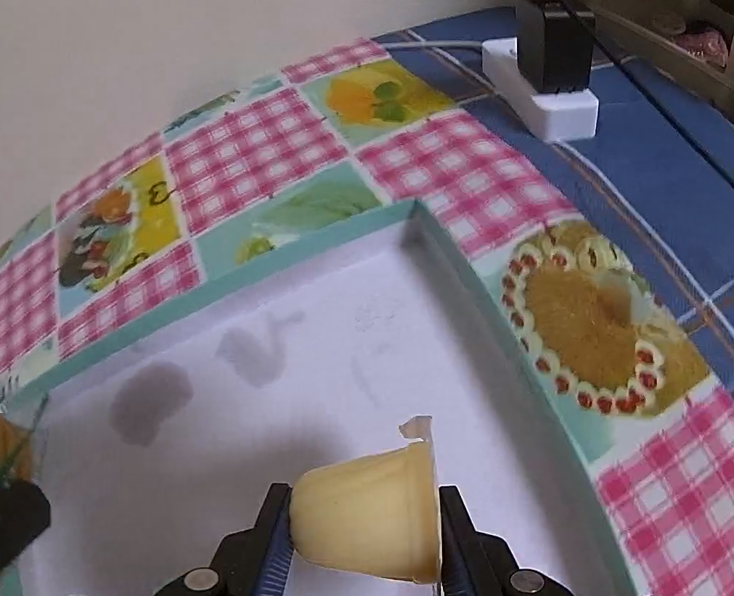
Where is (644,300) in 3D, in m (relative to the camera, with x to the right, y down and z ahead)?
(0.140, -0.005, 0.196)

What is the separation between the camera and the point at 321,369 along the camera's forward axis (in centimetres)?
21.0

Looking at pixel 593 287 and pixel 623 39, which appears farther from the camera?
pixel 623 39

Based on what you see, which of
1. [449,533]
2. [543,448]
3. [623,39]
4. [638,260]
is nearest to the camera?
[449,533]

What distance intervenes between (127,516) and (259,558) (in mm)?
160

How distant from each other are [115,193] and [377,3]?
307mm

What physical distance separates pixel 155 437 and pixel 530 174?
0.865 feet

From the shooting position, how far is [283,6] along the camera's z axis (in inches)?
13.80

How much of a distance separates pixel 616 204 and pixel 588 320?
0.09 meters

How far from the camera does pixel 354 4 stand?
37.6cm

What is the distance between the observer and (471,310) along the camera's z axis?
0.665 feet

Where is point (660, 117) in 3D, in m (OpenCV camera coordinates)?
(0.230, -0.156, 0.281)

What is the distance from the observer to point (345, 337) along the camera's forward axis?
0.713ft

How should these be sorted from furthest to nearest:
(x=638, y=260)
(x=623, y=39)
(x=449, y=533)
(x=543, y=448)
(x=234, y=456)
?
(x=623, y=39), (x=638, y=260), (x=234, y=456), (x=543, y=448), (x=449, y=533)

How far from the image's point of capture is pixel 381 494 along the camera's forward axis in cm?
9.2

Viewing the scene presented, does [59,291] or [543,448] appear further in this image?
[59,291]

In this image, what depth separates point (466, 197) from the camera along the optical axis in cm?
25.6

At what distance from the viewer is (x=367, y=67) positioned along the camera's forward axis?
0.37m

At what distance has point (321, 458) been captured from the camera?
0.608ft

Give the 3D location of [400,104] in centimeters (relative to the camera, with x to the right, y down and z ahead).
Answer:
(2.6, -15.2, 32.6)

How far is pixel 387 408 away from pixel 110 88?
370 mm

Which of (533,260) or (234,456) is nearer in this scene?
(234,456)

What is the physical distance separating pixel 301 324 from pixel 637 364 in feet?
0.54
